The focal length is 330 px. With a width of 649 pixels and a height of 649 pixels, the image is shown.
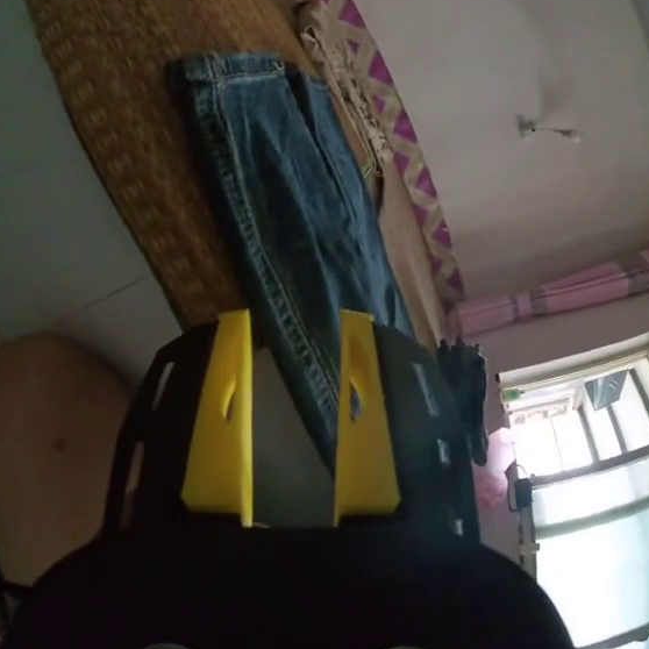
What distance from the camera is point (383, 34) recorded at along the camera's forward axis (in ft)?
4.508

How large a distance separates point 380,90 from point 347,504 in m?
2.083

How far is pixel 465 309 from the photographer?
224.2cm

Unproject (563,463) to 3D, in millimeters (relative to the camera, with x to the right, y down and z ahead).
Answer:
(1469, 854, 1619)

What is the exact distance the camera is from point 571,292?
1.943 m

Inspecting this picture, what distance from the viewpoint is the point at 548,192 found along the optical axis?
1.828 metres

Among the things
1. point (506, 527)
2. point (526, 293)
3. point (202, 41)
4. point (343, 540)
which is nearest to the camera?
point (343, 540)

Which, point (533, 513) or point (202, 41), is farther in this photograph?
point (533, 513)

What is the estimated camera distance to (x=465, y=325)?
2.246 meters

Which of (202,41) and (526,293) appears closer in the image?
(202,41)

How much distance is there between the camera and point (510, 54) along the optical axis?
4.311 ft

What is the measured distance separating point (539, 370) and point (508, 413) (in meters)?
0.343

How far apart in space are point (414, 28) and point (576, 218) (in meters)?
1.662

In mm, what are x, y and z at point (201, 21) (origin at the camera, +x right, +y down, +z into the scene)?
(-95, -246, 184)

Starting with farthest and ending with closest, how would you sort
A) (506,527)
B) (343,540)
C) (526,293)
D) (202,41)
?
(526,293)
(506,527)
(202,41)
(343,540)

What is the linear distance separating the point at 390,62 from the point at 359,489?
210.2 cm

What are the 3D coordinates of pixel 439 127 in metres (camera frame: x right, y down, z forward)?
(0.711, -1.170, 1.702)

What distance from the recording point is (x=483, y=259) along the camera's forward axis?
2223 millimetres

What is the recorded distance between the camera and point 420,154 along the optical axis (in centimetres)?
182.3

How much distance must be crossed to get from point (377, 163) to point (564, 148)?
1.862 metres

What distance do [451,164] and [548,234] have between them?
35.55 inches

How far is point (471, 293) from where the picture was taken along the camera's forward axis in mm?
2402
